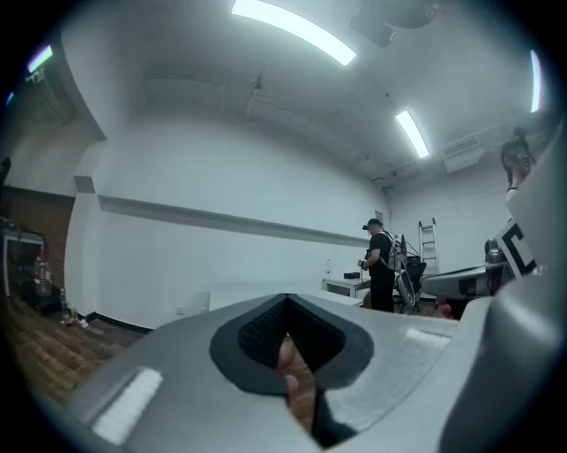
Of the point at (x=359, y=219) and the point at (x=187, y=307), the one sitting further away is the point at (x=359, y=219).
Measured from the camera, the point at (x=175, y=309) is 1.1 m away.
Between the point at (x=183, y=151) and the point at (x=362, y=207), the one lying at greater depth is the point at (x=362, y=207).
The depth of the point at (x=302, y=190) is 1.9 m.
